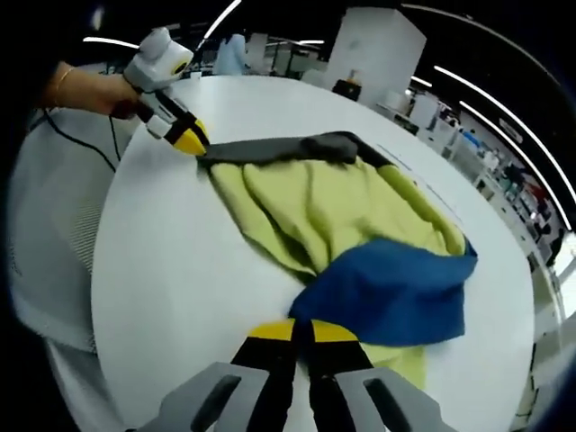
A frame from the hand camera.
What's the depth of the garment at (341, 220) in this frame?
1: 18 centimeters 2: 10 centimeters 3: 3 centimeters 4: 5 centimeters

1

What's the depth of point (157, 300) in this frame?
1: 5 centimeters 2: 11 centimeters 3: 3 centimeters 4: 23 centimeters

2

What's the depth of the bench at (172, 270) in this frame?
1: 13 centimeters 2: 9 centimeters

1

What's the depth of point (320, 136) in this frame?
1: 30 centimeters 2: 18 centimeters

1

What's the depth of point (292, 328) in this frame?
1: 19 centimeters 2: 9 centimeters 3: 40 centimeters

2

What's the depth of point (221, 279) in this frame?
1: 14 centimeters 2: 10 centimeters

1

